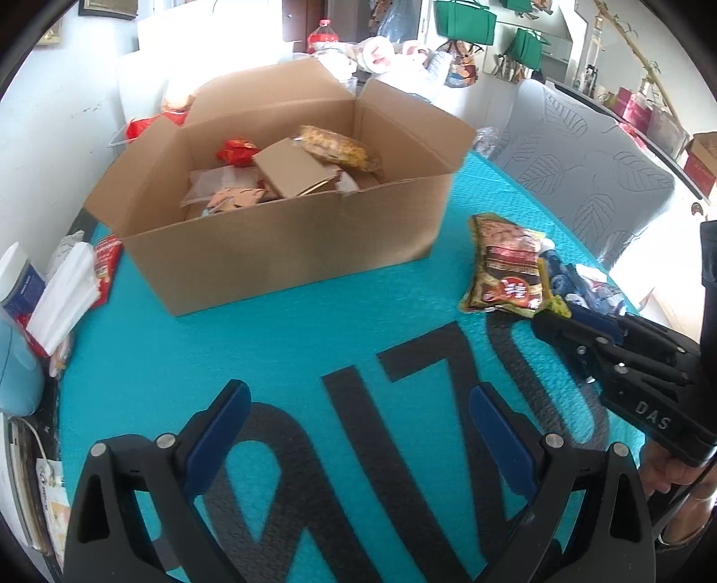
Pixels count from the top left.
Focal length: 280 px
farther from lens, the surface at <483, 85> or the surface at <296, 223>: surface at <483, 85>
farther from lens, the surface at <173, 266> or the surface at <529, 106>: surface at <529, 106>
farther from lens, the surface at <576, 207> or the surface at <276, 157>: surface at <576, 207>
camera range to the surface at <305, 276> (cm): 21
range the surface at <529, 106> to the surface at <173, 266> (cm): 71
